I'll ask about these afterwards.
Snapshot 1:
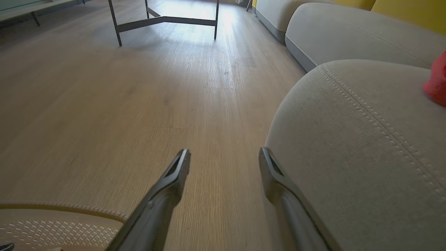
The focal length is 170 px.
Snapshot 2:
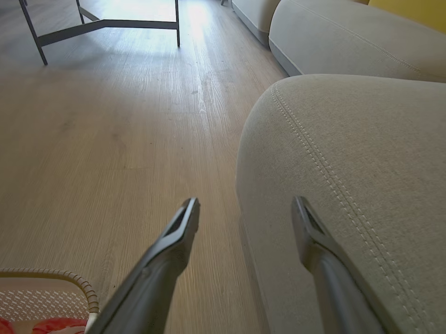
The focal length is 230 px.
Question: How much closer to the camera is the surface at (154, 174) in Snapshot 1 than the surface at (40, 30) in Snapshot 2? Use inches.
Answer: 40.4

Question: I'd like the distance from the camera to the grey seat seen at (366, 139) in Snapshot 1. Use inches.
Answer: 6.8

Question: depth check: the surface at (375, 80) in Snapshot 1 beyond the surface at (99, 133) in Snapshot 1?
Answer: no

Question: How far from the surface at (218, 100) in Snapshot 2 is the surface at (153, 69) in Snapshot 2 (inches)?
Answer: 16.7

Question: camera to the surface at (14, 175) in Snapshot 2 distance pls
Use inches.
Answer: 24.8

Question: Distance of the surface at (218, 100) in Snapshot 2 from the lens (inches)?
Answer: 38.3

